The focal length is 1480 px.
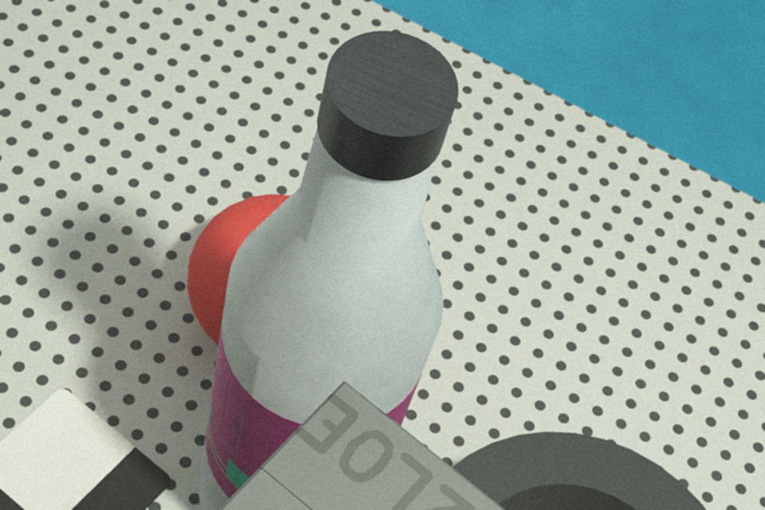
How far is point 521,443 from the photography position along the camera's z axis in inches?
19.41

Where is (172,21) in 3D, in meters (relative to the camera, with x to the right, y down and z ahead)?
(-0.089, -0.099, 0.627)

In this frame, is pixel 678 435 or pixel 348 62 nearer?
pixel 348 62

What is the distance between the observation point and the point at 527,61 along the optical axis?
1.673 meters

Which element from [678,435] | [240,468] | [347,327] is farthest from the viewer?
[678,435]

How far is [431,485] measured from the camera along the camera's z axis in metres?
0.310

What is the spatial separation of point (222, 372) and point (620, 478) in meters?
0.148

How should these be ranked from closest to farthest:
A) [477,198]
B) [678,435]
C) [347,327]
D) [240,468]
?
1. [347,327]
2. [240,468]
3. [678,435]
4. [477,198]

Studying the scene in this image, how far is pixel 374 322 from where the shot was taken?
1.242 ft

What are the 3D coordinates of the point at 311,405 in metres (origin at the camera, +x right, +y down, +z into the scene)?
(-0.019, 0.041, 0.399)

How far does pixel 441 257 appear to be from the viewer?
0.585m

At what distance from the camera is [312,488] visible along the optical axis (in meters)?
0.306

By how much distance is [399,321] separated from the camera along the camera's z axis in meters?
0.383

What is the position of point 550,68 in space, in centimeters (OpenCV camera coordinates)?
(19.0, -21.1, 167.3)

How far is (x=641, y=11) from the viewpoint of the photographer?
1744 millimetres

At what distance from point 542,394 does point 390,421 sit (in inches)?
9.87

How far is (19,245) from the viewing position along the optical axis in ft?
1.828

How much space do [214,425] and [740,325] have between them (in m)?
0.239

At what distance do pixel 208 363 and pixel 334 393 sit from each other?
0.760ft

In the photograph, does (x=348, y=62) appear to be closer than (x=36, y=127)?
Yes

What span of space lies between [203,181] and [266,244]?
8.19 inches

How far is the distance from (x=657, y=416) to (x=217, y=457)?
0.609ft
